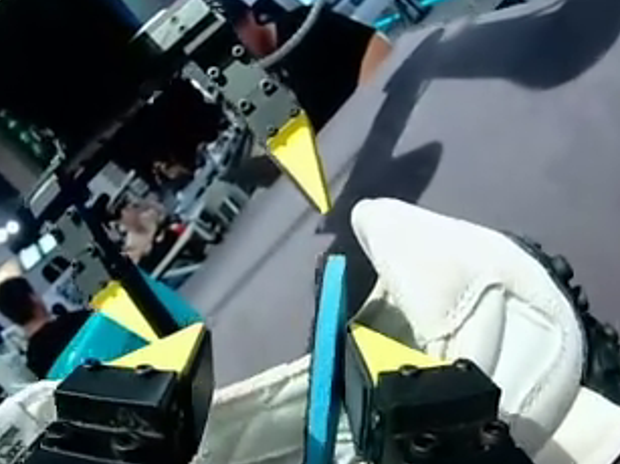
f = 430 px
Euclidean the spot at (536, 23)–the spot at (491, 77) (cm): 8
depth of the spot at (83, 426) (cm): 7
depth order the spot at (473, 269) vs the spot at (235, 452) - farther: spot at (235, 452)
